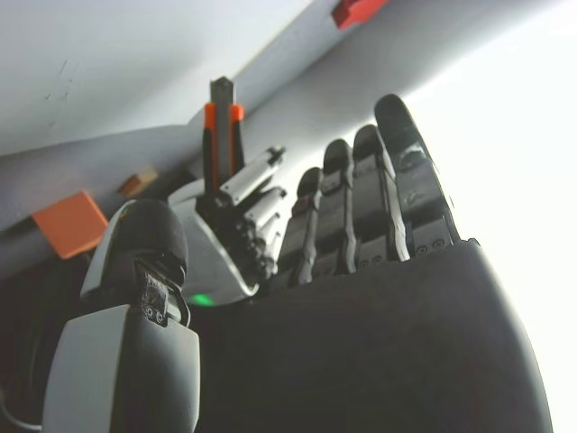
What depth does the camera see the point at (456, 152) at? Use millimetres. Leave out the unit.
381
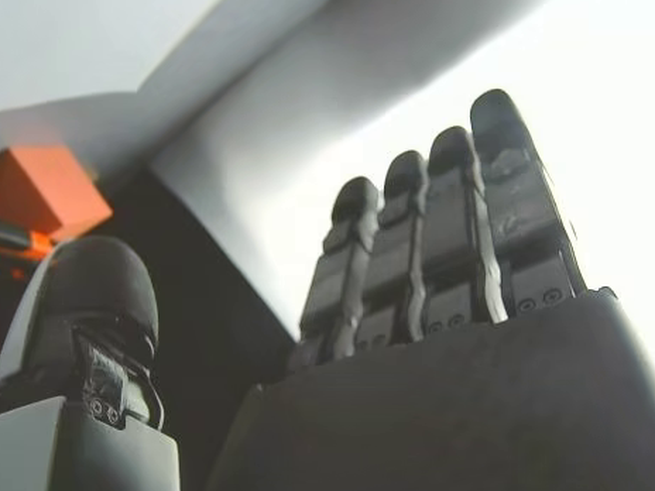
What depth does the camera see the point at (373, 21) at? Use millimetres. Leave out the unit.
398
